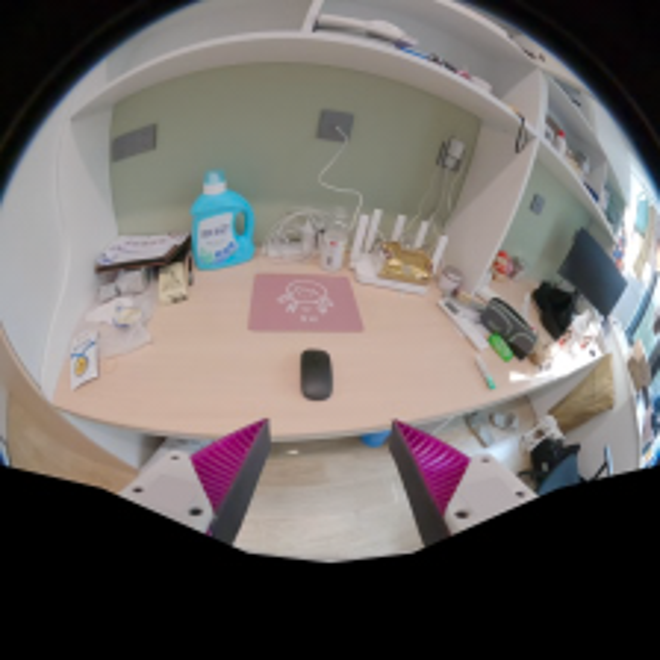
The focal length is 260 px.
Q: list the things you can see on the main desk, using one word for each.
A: mouse, mat, bottle, router, cables, pouch, papers, marker
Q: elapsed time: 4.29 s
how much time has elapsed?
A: 4.29 s
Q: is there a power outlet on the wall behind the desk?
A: yes, there is
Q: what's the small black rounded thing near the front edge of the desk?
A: it's a computer mouse.
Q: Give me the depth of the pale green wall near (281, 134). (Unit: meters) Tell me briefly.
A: From the lens, the pale green wall near (281, 134) is about 0.529 m away.
